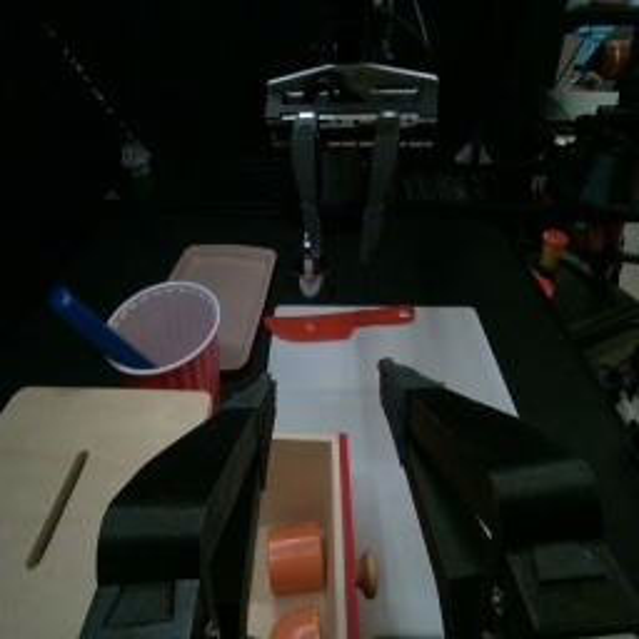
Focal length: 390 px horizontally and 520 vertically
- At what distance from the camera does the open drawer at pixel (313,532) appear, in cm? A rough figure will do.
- 28 cm.
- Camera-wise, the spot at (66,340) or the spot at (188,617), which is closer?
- The spot at (188,617).
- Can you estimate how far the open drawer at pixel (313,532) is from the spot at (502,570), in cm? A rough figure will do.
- 22 cm.
